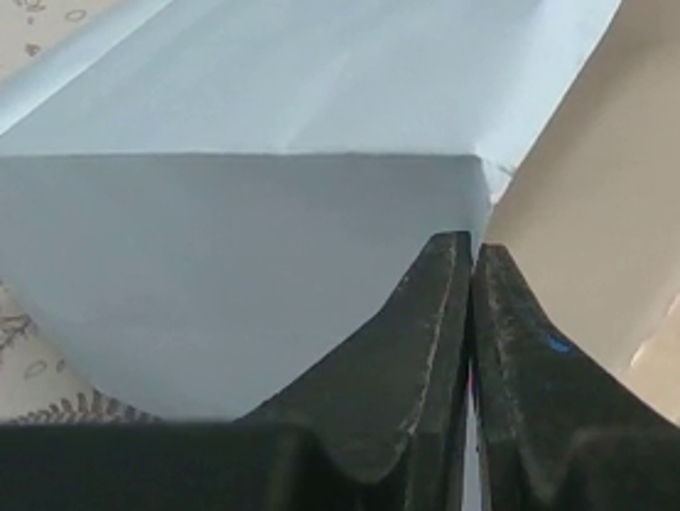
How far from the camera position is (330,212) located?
0.159 m

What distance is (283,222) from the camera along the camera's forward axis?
0.170m

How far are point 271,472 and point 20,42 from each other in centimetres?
43.6

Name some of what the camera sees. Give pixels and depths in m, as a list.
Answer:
- bag (450, 15): 0.159 m

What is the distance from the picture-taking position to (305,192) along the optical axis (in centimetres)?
15.9

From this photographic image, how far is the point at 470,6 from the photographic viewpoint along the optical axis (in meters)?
0.159

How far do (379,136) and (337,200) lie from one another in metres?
0.015

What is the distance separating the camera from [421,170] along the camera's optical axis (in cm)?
13.8

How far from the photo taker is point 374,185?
147 mm

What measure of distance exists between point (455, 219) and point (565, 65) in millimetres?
28

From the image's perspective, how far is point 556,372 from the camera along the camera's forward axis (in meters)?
0.091

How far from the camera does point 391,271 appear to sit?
0.159 m

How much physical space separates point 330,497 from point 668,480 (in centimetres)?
1.4

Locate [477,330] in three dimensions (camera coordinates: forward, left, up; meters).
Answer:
(0.108, -0.015, -0.008)

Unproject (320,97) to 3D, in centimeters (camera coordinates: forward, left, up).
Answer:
(16.2, 0.3, 2.7)
